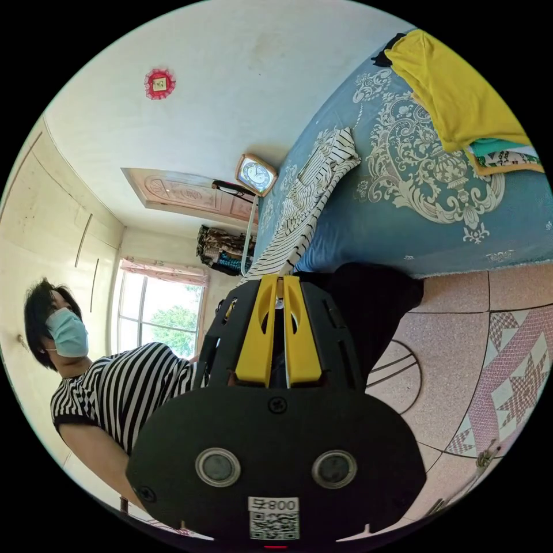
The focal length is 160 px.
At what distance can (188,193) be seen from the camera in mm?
2035

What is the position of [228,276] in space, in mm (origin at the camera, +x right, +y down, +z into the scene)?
(-1220, -95, 3812)

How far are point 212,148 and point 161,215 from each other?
2.20 meters

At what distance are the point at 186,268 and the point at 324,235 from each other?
12.173 ft

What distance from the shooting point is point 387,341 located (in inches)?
18.54

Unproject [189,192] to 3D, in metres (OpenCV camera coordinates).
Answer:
(-1.328, -1.321, 1.991)

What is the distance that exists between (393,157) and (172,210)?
320.4cm

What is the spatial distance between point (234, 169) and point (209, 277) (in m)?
2.73

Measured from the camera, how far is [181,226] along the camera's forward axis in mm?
3029

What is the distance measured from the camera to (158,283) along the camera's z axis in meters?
3.42

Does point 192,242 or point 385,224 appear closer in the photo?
point 385,224

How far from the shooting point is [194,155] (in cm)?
123.1

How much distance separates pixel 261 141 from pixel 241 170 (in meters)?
0.42

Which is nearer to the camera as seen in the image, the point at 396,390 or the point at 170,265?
the point at 396,390

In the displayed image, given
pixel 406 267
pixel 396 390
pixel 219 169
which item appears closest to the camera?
pixel 406 267

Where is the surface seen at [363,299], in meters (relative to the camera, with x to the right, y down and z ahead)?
(0.248, 0.054, 0.434)

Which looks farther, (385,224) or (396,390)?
(396,390)

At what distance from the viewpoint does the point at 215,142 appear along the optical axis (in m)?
1.09

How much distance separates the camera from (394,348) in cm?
74.4

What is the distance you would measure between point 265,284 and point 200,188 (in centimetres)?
246.2

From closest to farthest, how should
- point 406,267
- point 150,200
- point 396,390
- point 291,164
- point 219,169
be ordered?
1. point 406,267
2. point 396,390
3. point 291,164
4. point 219,169
5. point 150,200

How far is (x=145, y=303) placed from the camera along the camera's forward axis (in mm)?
3289

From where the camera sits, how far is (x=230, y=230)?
303.9 cm
